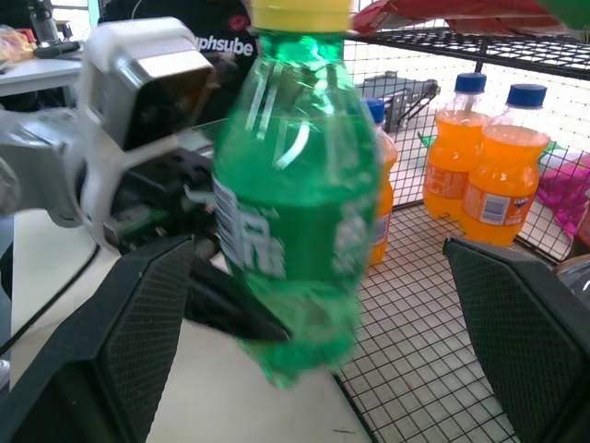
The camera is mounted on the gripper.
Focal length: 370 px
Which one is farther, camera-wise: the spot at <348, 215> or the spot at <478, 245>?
The spot at <348, 215>
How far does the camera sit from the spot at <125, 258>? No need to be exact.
About 8cm
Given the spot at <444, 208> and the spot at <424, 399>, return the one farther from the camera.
The spot at <444, 208>
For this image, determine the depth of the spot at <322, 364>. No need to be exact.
About 16cm
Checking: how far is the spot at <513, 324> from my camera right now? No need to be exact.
About 7cm
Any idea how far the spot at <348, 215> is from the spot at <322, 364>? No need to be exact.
About 8cm
